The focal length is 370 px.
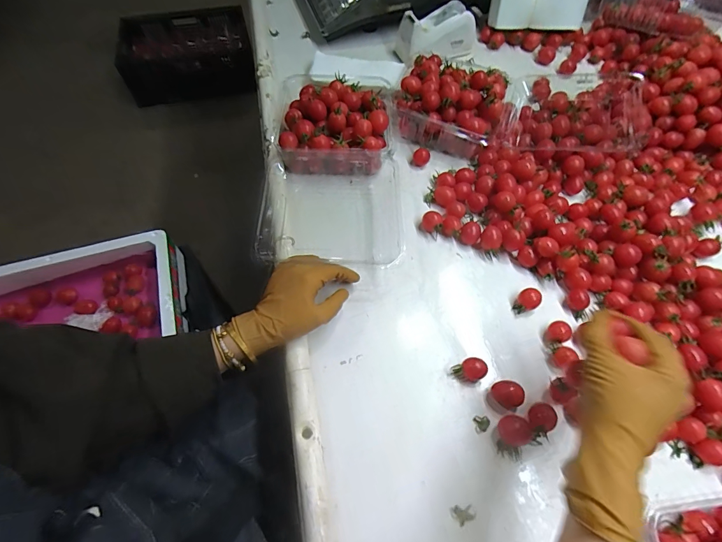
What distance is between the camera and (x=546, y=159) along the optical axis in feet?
1.746

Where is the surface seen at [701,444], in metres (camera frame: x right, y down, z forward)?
(0.347, 0.176, 0.375)

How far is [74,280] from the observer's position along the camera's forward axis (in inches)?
25.69

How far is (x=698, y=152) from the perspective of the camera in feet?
1.832

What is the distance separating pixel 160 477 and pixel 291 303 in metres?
0.228

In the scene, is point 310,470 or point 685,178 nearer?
point 310,470

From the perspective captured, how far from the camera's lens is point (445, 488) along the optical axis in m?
0.357

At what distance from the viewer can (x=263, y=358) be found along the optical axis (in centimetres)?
52.3

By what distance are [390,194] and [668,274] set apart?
35.2cm

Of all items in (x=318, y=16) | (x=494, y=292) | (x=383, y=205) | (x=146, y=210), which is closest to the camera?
(x=494, y=292)

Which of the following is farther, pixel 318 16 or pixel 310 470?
pixel 318 16

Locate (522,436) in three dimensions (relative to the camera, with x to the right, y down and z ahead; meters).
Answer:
(0.161, 0.165, 0.367)

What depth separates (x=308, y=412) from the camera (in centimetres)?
36.7

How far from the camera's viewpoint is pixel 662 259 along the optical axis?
43.7 cm

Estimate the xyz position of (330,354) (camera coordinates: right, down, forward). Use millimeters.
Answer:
(-35, 96, 420)

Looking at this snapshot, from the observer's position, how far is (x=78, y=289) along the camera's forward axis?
0.660 meters

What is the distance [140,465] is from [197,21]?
5.662 feet

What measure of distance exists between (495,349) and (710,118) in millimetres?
509

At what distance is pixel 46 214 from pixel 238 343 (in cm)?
176.6

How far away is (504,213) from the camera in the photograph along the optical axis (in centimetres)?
49.3

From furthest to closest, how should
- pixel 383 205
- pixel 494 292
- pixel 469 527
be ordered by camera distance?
pixel 383 205
pixel 494 292
pixel 469 527

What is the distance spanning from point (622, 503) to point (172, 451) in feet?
1.345

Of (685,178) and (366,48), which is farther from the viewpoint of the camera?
(366,48)
